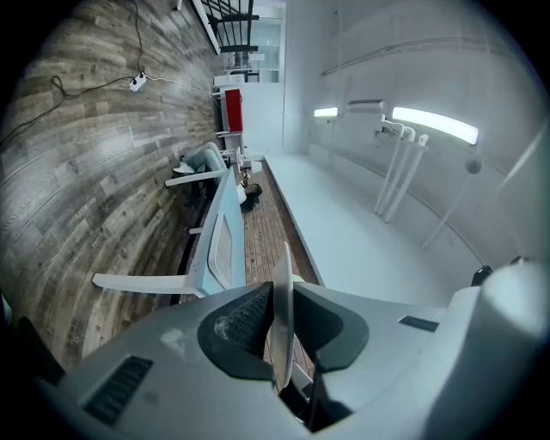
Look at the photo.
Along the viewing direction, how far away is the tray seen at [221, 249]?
I'd say 0.55 metres.
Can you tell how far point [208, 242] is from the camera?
Around 0.49 metres.
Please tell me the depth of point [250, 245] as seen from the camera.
I'd say 1.51 metres.
